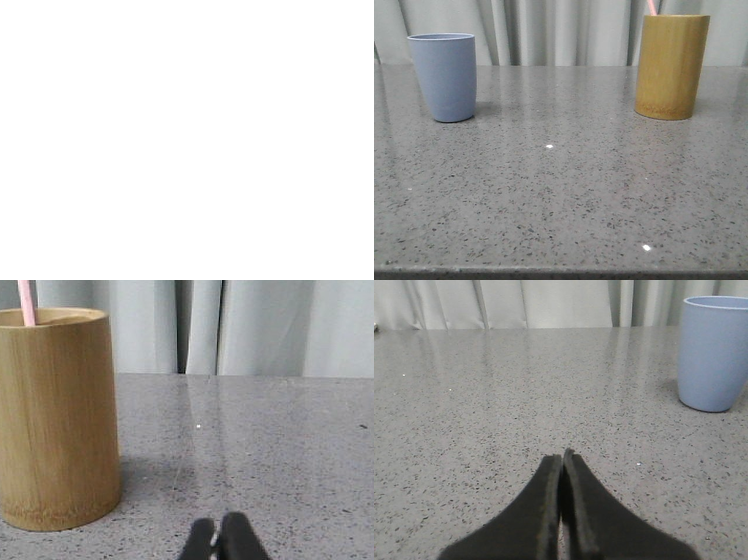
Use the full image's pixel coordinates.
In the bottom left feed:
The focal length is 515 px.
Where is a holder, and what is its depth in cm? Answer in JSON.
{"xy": [46, 416], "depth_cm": 29.8}
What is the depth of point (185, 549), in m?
0.10
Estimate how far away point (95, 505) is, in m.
0.33
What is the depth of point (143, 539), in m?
0.32
